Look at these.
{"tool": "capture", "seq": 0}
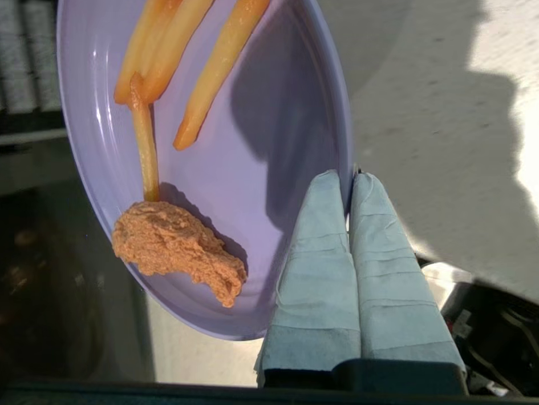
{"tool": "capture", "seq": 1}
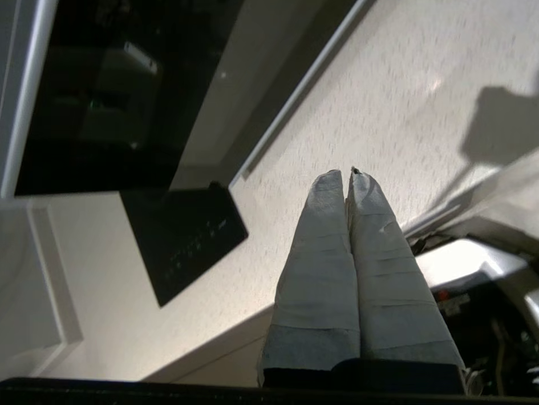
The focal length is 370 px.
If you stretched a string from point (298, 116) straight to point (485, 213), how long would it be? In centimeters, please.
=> Close to 24.8 centimeters.
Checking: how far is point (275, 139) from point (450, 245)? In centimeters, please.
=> ~26.1 centimeters
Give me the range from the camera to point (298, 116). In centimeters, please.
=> About 46.5 centimeters from the camera.
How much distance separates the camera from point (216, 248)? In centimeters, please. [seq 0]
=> Depth: 18.7 centimeters.
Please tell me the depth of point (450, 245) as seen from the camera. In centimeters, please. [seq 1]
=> That's 34.2 centimeters.
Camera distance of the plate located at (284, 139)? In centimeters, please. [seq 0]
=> Estimated at 15.9 centimeters.
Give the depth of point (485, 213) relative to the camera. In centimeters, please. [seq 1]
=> Roughly 31.4 centimeters.
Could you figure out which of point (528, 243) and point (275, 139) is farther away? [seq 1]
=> Point (275, 139) is the farther one.
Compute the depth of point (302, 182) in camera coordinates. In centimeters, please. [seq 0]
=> 15.6 centimeters, roughly.
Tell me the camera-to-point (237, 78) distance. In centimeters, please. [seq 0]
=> That's 16.6 centimeters.
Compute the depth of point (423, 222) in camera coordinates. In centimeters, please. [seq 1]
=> Maybe 35.3 centimeters.
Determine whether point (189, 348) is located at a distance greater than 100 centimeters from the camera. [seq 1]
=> No
